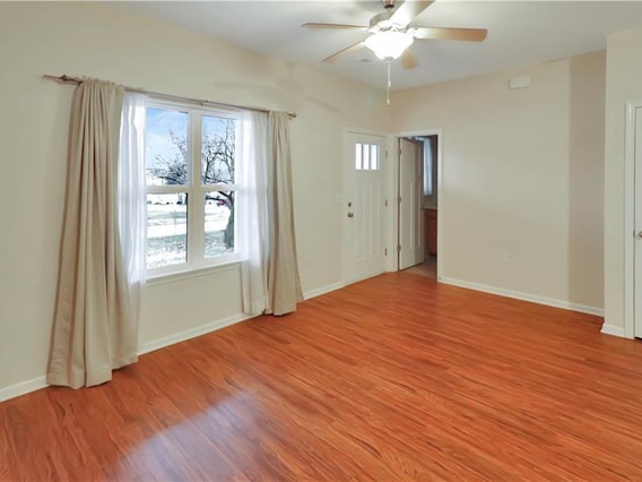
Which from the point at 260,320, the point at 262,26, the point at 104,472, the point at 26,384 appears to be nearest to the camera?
the point at 104,472

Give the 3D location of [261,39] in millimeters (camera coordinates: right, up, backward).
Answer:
(-523, 1784, -3520)

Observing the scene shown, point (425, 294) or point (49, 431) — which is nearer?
point (49, 431)

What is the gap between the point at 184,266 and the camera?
11.5 ft

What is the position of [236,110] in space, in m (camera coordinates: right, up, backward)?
(-0.78, 1.21, -3.70)

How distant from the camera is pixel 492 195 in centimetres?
474

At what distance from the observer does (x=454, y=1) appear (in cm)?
280

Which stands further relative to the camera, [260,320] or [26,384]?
[260,320]

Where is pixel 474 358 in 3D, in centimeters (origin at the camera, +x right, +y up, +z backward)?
(117, -90, -302)

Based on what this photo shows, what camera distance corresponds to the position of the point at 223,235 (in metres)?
3.80

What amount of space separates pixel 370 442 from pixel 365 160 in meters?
3.98

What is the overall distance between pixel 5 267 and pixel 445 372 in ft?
9.70

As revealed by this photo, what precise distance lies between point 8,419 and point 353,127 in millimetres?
4303

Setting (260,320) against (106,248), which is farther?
(260,320)

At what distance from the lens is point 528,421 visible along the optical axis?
86.8 inches

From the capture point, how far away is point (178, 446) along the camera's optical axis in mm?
2052

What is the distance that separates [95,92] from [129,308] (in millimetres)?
1509

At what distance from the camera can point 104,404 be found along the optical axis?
2457 millimetres

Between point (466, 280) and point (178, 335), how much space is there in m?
3.52

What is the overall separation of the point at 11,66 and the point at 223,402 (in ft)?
7.97

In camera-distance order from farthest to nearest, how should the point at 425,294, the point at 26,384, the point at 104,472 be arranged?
the point at 425,294, the point at 26,384, the point at 104,472

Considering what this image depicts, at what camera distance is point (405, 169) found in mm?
5905

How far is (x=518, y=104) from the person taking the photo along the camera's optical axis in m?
4.42
